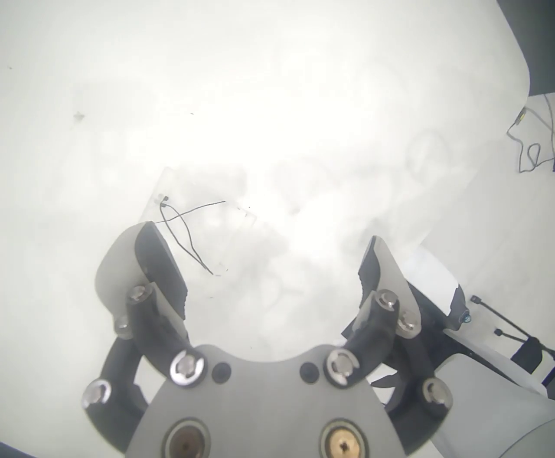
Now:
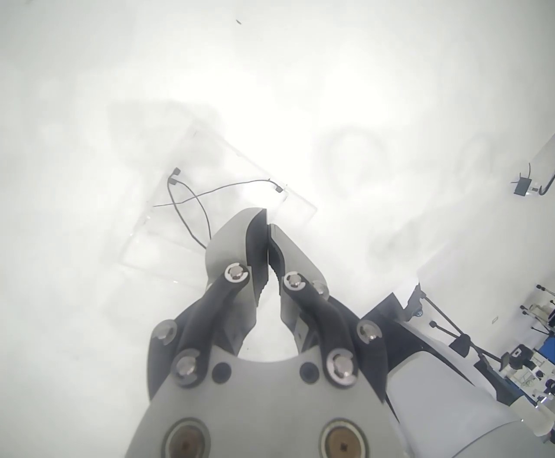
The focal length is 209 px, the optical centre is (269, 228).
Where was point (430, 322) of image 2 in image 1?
[495, 331]
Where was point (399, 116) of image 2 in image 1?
[329, 139]
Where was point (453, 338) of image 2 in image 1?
[520, 343]
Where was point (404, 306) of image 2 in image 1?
[447, 313]
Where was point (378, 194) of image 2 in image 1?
[332, 202]
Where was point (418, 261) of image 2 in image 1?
[400, 255]
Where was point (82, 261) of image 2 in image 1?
hidden
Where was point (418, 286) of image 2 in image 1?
[458, 289]
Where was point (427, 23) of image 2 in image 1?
[334, 65]
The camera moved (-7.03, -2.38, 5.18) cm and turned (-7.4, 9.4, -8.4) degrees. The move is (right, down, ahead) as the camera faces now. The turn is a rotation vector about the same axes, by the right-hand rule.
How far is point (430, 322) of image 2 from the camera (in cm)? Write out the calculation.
In image 1: (495, 331)
Lens distortion: too large to triangulate
Depth by eye ≈ 197.2 cm
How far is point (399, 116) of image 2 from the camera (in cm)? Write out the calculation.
In image 1: (329, 139)
Lens distortion: small
Without the rotation = (329, 139) rotated by (7.4, -9.4, 8.4) degrees = (310, 117)
Shift in x = 310 − 399 = -89 px
Pixels from centre = 310 − 269 = 41 px
Depth = (focal length × move right − pixels from centre × move ahead) / shift = (209 × (-7.03) − 41 × 5.18) / (-89) = (-1469.27 − 212.38) / (-89) = -1681.65 / (-89) = 18.9 cm
